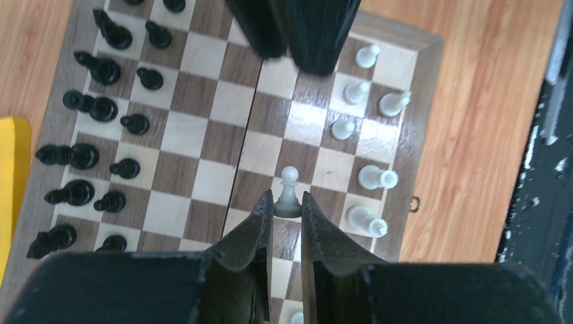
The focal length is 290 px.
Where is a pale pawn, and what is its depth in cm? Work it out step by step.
Location: (394, 101)
Opposite edges: (394, 93), (396, 115)
Apparent size = sqrt((396 - 394)^2 + (115 - 93)^2) = 22 px
Actual size: about 1.7 cm
Depth = focal length * actual size / apparent size = 290 * 1.7 / 22 = 22.4 cm
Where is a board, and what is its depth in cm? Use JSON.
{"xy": [241, 114], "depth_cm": 22.3}
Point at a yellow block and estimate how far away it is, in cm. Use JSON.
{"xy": [15, 126], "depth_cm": 21.6}
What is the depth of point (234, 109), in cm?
22.3
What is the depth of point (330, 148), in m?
0.232
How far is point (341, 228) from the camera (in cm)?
23.4
